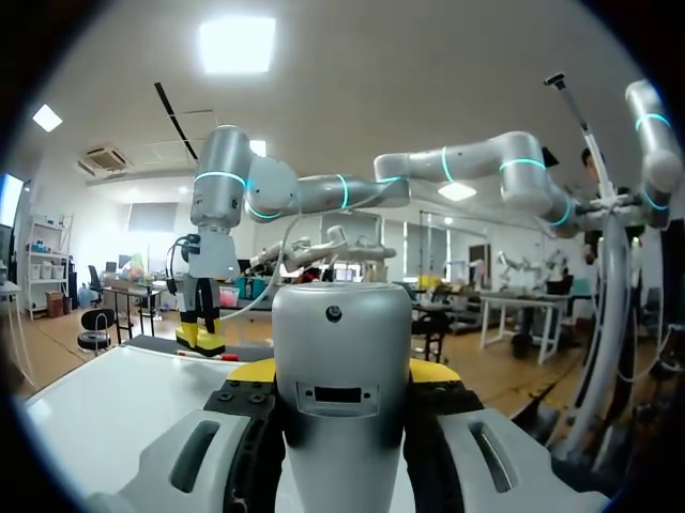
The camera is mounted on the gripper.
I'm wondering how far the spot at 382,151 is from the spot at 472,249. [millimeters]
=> That's roughly 3238 mm.
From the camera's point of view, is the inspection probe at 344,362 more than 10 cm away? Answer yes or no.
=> no
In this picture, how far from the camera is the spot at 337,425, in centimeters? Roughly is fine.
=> Approximately 6 cm.
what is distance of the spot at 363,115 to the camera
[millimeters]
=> About 2061 mm.
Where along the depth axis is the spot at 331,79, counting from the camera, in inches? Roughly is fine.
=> It's roughly 59 in from the lens.
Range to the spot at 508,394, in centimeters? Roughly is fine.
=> 132 cm from the camera.
